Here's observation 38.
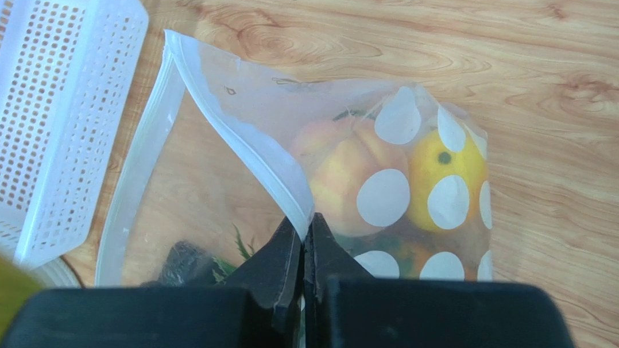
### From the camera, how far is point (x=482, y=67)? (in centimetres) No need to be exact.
Roughly 32 cm.

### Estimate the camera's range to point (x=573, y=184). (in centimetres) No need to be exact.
Roughly 30 cm.

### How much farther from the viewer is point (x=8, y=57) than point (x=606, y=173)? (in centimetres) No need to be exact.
Roughly 16 cm.

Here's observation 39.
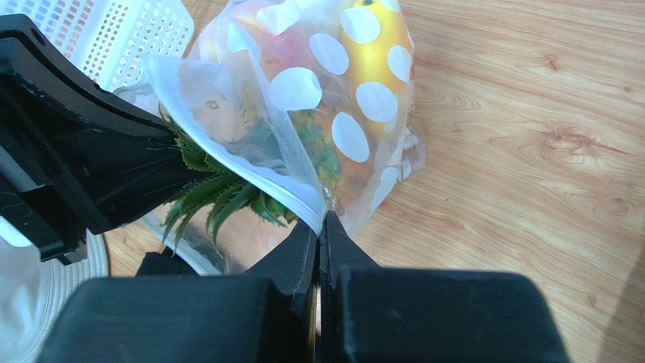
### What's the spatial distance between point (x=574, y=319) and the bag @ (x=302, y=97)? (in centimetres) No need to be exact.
Roughly 27 cm.

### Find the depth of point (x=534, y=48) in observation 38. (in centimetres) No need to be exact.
Roughly 31 cm.

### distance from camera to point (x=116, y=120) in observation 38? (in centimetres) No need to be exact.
Roughly 40 cm.

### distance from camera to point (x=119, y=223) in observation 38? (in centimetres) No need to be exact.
Roughly 40 cm.

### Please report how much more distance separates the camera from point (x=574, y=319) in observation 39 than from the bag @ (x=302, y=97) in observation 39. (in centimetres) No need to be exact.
Roughly 9 cm.

